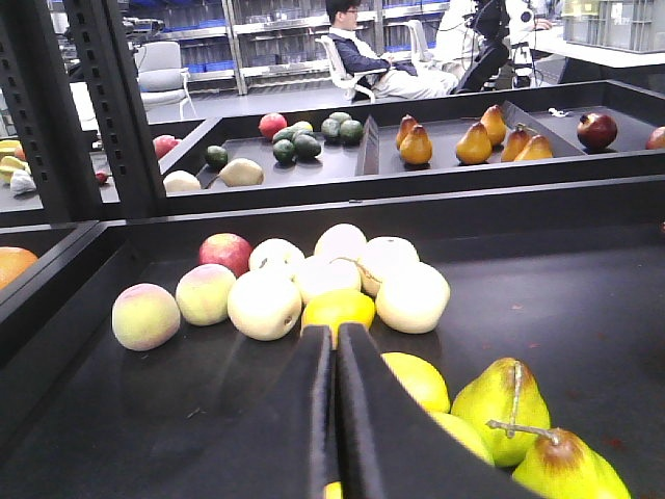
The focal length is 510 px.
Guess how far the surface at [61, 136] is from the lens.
83.5 centimeters
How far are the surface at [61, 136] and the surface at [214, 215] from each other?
28.0 centimeters
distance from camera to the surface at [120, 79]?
78.4 centimeters
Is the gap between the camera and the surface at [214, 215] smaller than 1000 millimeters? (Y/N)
Y
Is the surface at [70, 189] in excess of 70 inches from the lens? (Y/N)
N
